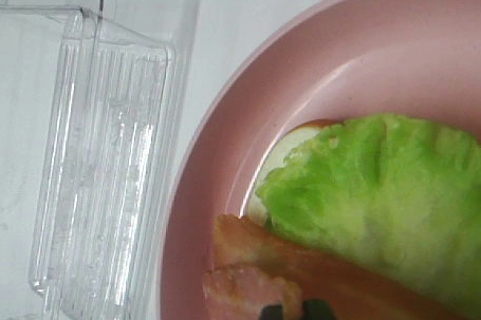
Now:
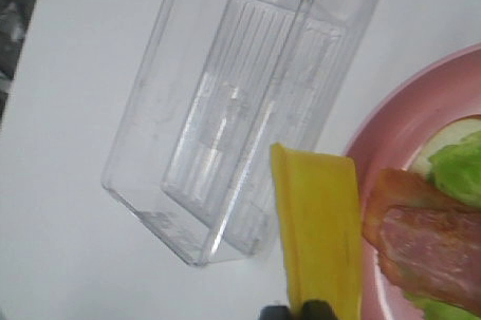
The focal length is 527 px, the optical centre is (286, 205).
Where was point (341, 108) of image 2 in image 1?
[184, 147]
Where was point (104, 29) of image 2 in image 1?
out of view
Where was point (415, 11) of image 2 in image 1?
[236, 12]
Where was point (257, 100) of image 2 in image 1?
[101, 158]
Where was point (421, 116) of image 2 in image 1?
[252, 138]
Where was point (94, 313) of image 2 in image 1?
out of view
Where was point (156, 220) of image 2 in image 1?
out of view
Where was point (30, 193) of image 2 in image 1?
out of view
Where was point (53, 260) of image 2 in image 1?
out of view
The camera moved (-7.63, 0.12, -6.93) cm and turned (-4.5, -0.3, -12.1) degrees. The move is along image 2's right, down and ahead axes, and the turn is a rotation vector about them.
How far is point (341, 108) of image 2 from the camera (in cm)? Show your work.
In image 1: (184, 147)
Lens distortion: small
With the camera's turn undone = (184, 147) rotated by (4.5, 0.3, 12.1) degrees = (204, 85)
Disparity in x = 204 − 341 = -137 px
Pixels from centre = 204 − 286 = -82 px
Depth = (focal length × move right − pixels from centre × move ahead) / disparity = (527 × (-7.63) − (-82) × (-6.93)) / (-137) = (-4021.01 − 568.26) / (-137) = -4589.27 / (-137) = 33.5 cm
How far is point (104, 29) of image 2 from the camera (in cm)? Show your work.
In image 1: out of view, so can't triangulate
Depth ≈ 52.2 cm
